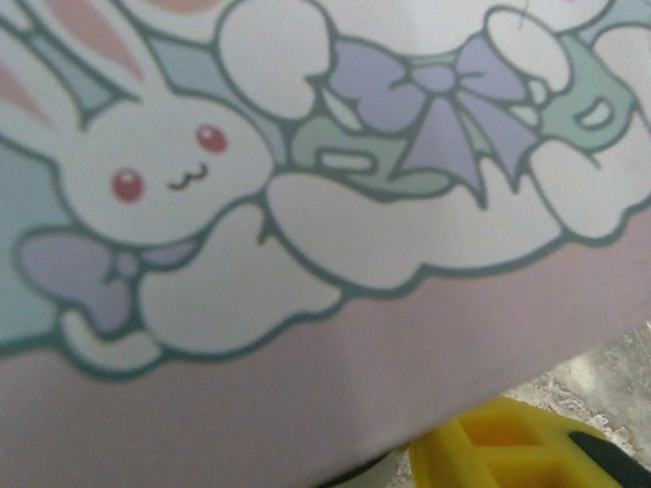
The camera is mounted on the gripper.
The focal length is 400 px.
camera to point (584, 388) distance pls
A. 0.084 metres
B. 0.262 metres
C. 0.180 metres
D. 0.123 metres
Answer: D. 0.123 metres
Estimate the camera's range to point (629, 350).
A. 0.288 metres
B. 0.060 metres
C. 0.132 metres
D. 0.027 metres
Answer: C. 0.132 metres
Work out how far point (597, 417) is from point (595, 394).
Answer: 0.007 metres.
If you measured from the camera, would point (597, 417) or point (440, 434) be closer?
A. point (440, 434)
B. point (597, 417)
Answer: A. point (440, 434)
